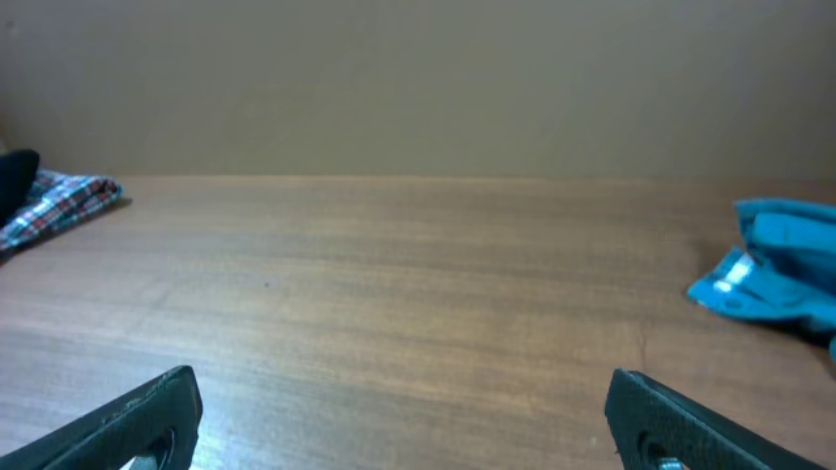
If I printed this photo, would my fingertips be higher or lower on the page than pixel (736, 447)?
Higher
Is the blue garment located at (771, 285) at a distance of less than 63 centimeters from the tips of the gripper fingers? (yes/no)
Yes
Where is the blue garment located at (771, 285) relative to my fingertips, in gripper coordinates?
28.1 centimeters to the right / 10.3 centimeters down / 21.5 centimeters forward
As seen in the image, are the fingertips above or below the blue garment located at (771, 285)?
Below
